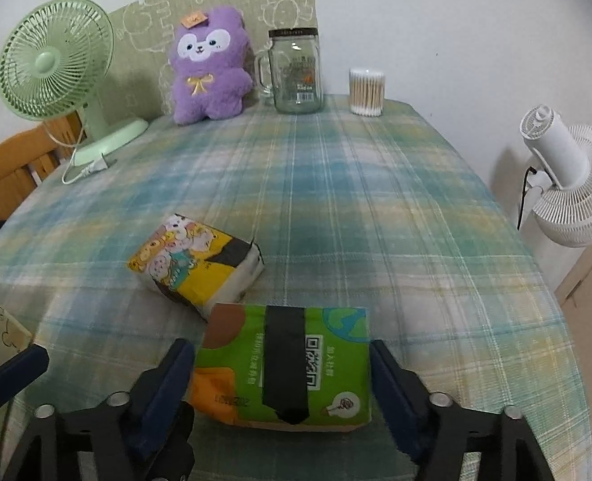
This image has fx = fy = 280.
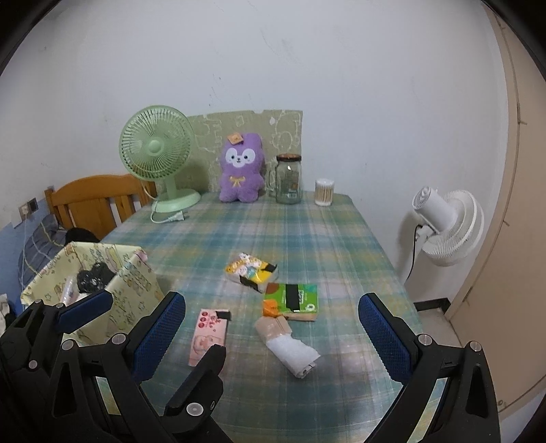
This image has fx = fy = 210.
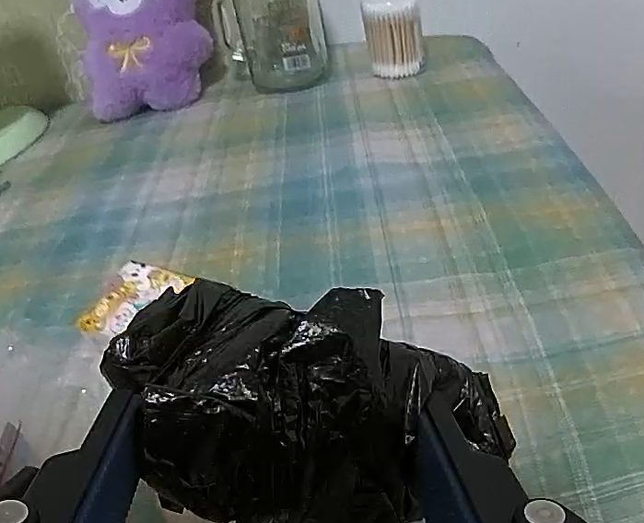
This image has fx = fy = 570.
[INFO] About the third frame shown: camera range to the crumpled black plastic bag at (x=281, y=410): 106 mm
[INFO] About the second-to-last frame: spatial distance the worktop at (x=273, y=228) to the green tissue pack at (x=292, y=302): 246 mm
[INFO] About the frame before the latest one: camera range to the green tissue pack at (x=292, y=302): 266 mm
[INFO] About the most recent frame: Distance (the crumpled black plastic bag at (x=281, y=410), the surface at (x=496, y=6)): 624 mm
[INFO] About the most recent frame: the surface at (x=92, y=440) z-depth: 93 mm
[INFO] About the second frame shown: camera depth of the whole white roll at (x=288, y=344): 217 mm
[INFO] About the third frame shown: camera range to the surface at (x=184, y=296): 136 mm
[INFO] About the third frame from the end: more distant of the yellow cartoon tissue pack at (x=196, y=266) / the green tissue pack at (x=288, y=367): the yellow cartoon tissue pack
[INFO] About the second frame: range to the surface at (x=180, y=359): 207 mm
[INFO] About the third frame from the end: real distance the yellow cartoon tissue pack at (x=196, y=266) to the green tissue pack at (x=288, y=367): 74 mm
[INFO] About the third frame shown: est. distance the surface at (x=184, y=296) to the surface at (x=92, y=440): 49 mm
